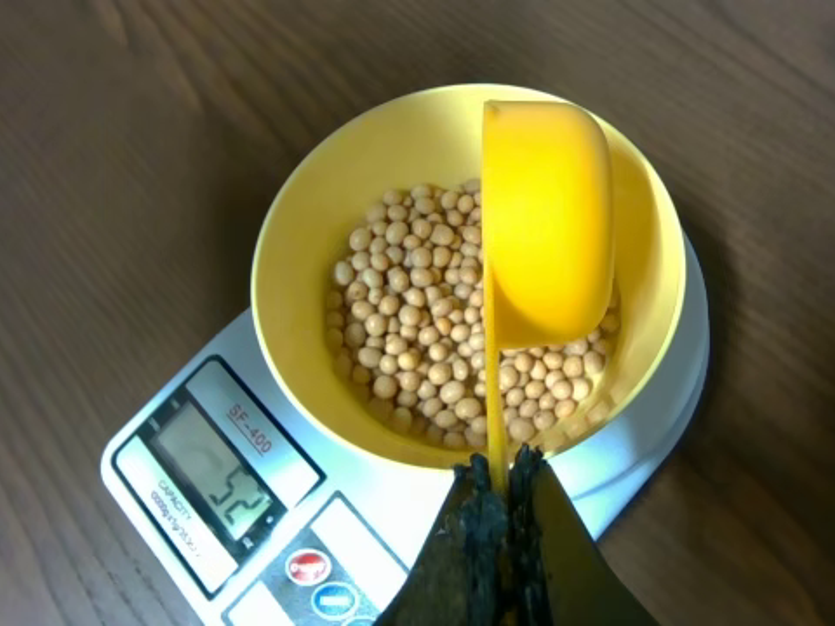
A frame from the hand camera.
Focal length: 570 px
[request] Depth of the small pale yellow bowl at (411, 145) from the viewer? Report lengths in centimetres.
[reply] 18.4
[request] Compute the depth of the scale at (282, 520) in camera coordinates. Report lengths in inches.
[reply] 7.6
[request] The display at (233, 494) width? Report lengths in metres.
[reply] 0.018
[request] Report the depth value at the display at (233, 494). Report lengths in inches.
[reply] 7.8
